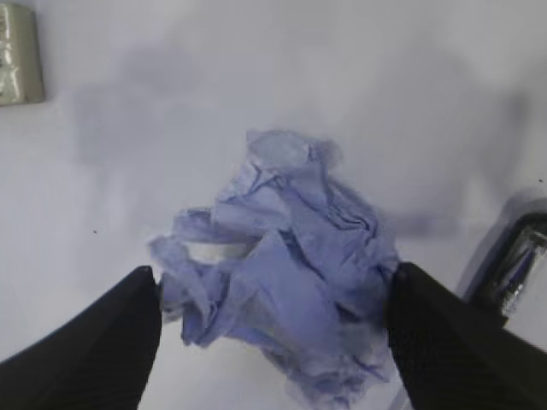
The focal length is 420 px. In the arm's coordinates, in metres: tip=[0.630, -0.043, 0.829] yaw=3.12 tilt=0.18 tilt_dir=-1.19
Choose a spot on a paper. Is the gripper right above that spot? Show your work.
Paper: pixel (291, 257)
Where the gripper would land: (270, 277)
Error right in the picture ≈ 0.006 m
Error up in the picture ≈ 0.009 m
Picture right, in the arm's axes = (cos(yaw), sin(yaw)) = (cos(3.12), sin(3.12)) = (-1.000, 0.022)
Picture up, in the arm's axes = (-sin(yaw), cos(yaw)) = (-0.022, -1.000)
Move = error right × picture right + error up × picture up = 0.006 × (-1.000, 0.022) + 0.009 × (-0.022, -1.000) = (-0.006, -0.009) m
Goal = tip + move = (0.630, -0.043) + (-0.006, -0.009) = (0.624, -0.052) m
Distance to move = √((-0.006)² + (-0.009)²) = 0.011 m
Lined up (within 0.02 m)? 0.011 < 0.02, so yes
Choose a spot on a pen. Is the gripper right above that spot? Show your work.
Pen: pixel (513, 266)
Where the gripper would land: (270, 277)
Error right in the picture ≈ 0.080 m
Error up in the picture ≈ -0.005 m (measured parallel to the ground, though from here the point appears above the landing spot)
Picture right, in the arm's axes = (cos(yaw), sin(yaw)) = (cos(3.12), sin(3.12)) = (-1.000, 0.022)
Picture up, in the arm's axes = (-sin(yaw), cos(yaw)) = (-0.022, -1.000)
Move = error right × picture right + error up × picture up = 0.080 × (-1.000, 0.022) + (-0.005) × (-0.022, -1.000) = (-0.080, 0.007) m
Goal = tip + move = (0.630, -0.043) + (-0.080, 0.007) = (0.550, -0.036) m
Distance to move = √((-0.080)² + 0.007²) = 0.080 m
Lined up (within 0.02 m)? 0.080 ≥ 0.02, so no
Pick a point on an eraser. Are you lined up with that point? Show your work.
Eraser: pixel (17, 55)
Where the gripper would land: (270, 277)
Error right in the picture ≈ -0.083 m
Error up in the picture ≈ 0.062 m
Picture right, in the arm's axes = (cos(yaw), sin(yaw)) = (cos(3.12), sin(3.12)) = (-1.000, 0.022)
Picture up, in the arm's axes = (-sin(yaw), cos(yaw)) = (-0.022, -1.000)
Move = error right × picture right + error up × picture up = -0.083 × (-1.000, 0.022) + 0.062 × (-0.022, -1.000) = (0.082, -0.064) m
Goal = tip + move = (0.630, -0.043) + (0.082, -0.064) = (0.712, -0.107) m
Distance to move = √(0.082² + (-0.064)²) = 0.104 m
Lined up (within 0.02 m)? 0.104 ≥ 0.02, so no
